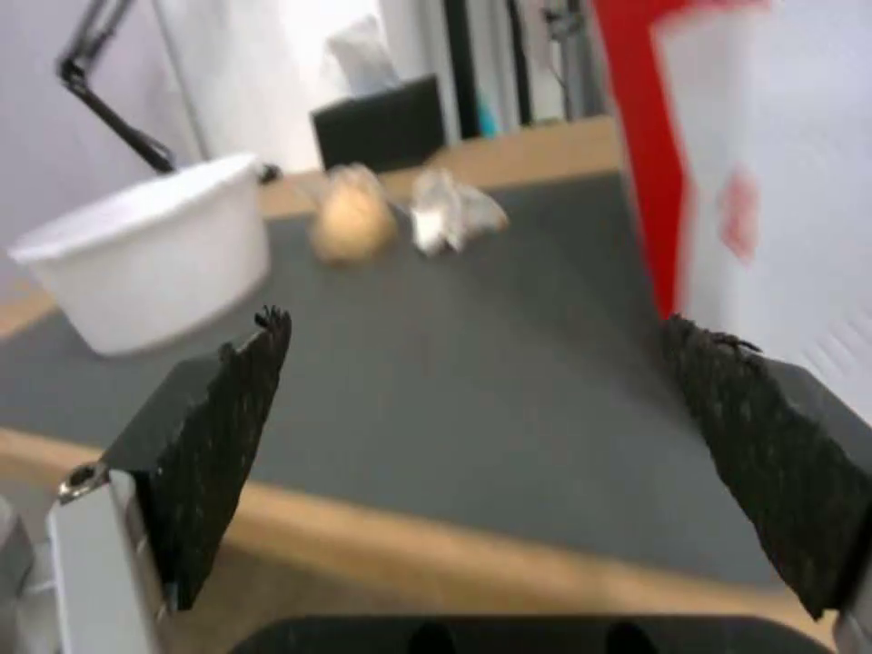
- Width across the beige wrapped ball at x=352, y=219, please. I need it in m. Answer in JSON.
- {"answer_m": 0.081}
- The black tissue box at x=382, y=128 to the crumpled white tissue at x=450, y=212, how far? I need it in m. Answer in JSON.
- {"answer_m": 0.370}
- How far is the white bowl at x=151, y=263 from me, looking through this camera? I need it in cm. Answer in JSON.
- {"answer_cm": 38.4}
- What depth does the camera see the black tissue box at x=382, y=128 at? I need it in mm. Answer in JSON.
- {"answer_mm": 735}
